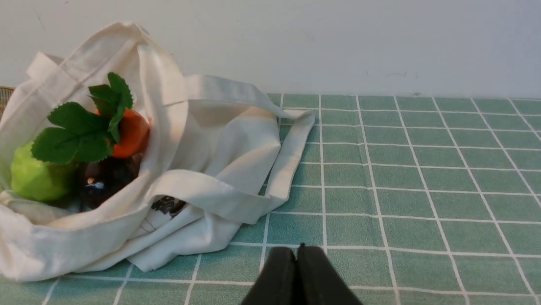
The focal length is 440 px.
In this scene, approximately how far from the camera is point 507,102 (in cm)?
56.8

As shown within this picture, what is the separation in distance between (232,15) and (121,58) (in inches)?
6.27

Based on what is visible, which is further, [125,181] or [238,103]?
[238,103]

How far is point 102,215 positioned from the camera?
0.969 ft

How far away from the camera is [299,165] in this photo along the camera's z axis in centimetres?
44.3

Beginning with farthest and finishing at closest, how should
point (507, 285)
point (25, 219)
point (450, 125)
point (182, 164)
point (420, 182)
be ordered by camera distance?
point (450, 125) → point (420, 182) → point (182, 164) → point (25, 219) → point (507, 285)

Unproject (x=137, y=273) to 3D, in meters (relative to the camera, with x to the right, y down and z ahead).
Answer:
(-0.098, 0.089, 0.326)

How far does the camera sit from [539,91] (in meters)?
0.568

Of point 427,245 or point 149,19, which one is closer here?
point 427,245

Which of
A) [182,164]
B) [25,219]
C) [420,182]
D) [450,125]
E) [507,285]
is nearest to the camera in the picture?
[507,285]

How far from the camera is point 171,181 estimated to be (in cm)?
30.7

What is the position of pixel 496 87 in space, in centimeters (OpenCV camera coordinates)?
(28.7, -8.3, 56.7)

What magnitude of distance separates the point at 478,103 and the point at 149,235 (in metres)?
0.450

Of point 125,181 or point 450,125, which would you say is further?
point 450,125

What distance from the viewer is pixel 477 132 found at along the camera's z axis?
1.660 ft

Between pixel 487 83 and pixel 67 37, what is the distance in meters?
0.522

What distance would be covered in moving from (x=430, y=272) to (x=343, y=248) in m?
0.255

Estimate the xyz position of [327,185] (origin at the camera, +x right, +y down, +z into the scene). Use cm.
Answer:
(5.4, 3.1, 41.7)

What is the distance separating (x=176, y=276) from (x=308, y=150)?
0.203m

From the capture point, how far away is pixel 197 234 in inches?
12.59

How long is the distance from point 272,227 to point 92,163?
0.150 m

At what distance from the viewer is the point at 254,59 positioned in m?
0.555

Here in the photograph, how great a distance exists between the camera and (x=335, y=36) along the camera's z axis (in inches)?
21.03
